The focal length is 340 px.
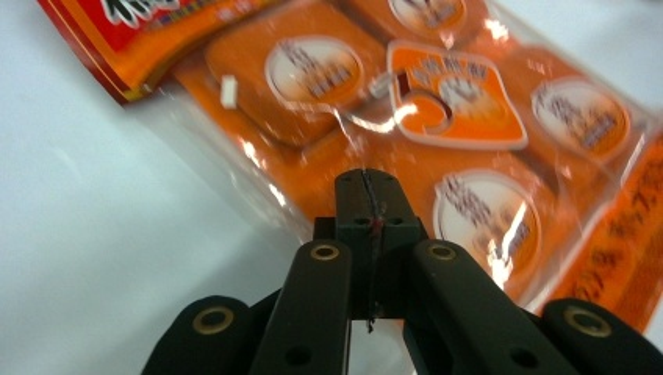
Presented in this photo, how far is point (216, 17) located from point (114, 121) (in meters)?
0.06

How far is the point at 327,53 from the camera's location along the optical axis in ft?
0.43

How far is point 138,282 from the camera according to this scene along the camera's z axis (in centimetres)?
11.0

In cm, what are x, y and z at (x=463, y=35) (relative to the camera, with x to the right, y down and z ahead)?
(5.9, -6.8, 15.0)

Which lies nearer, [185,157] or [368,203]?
[368,203]

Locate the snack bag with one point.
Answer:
(438, 149)

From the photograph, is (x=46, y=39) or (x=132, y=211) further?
(x=46, y=39)

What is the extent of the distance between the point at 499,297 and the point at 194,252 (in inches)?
3.78

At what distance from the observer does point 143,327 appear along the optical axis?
0.345 feet

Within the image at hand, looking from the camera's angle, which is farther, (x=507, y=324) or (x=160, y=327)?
(x=160, y=327)

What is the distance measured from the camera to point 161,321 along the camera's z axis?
10.7 centimetres

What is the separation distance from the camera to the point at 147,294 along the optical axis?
0.358 ft

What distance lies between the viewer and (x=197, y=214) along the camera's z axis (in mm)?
122

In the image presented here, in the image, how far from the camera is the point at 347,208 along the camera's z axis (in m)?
0.08

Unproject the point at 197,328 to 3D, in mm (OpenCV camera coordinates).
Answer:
(-21, 23, 54)

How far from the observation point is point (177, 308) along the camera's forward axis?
0.11m

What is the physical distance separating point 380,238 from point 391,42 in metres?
0.10

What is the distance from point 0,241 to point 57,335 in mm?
38
